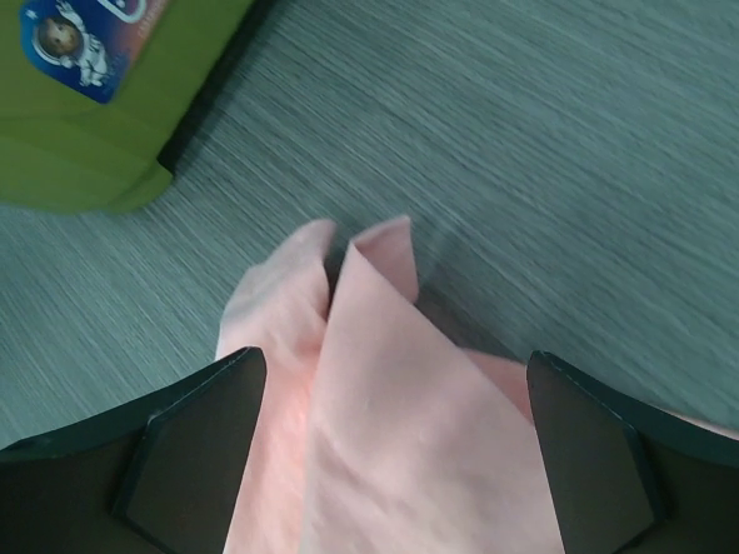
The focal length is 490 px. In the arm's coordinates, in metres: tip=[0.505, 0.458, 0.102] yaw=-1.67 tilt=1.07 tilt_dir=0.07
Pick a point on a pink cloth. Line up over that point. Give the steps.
Pink cloth: at (395, 484)
Where the gripper would land: (432, 364)
Gap right in the picture ≈ -0.014 m
Gap up in the picture ≈ -0.047 m
Picture right, in the arm's axes = (cos(yaw), sin(yaw)) = (cos(-1.67), sin(-1.67)) = (-0.099, -0.995)
Picture up, in the arm's axes = (-sin(yaw), cos(yaw)) = (0.995, -0.099)
Move = gap right × picture right + gap up × picture up = -0.014 × (-0.099, -0.995) + (-0.047) × (0.995, -0.099) = (-0.045, 0.019) m
Target = tip + move = (0.505, 0.458) + (-0.045, 0.019) = (0.460, 0.477) m
Length of the move = √((-0.045)² + 0.019²) = 0.049 m
Lined up before moving (within 0.02 m)? 0.049 ≥ 0.02, so no
